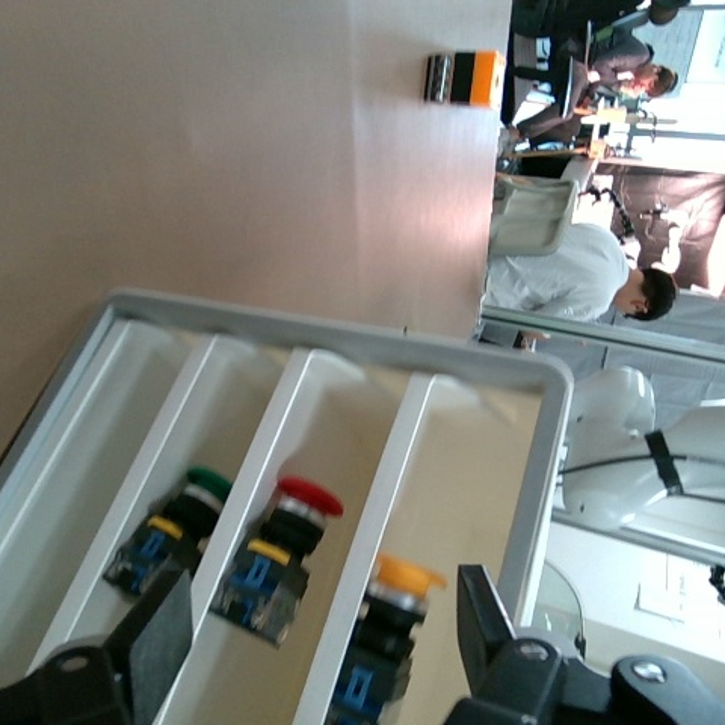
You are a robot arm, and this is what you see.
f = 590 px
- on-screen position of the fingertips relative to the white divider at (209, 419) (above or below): below
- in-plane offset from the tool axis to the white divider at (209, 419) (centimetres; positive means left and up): [8, 2]
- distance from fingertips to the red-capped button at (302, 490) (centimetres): 14
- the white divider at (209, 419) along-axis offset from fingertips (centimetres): 18
